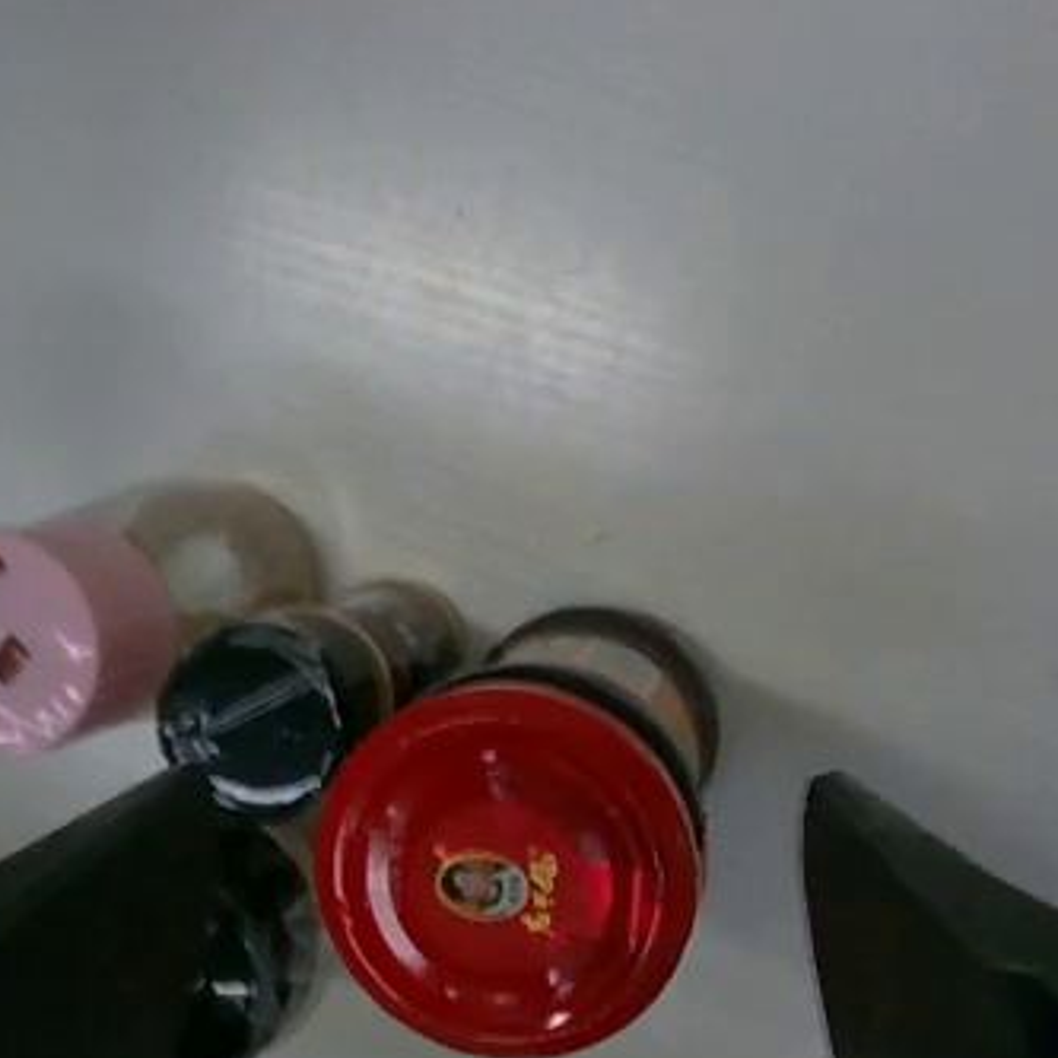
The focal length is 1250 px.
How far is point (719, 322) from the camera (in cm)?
31.9
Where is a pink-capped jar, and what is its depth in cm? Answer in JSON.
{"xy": [39, 633], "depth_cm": 24.9}
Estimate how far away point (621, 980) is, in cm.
21.0
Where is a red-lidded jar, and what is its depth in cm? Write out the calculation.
Location: (506, 846)
Endpoints: (437, 695), (649, 1004)
Size in pixels = sqrt((649 - 437)**2 + (1004 - 695)**2) = 375 px
Real size ~ 6.3 cm
Distance = focal length * real size / size in pixels = 1250 * 6.3 / 375 = 21.0 cm
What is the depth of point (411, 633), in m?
0.307
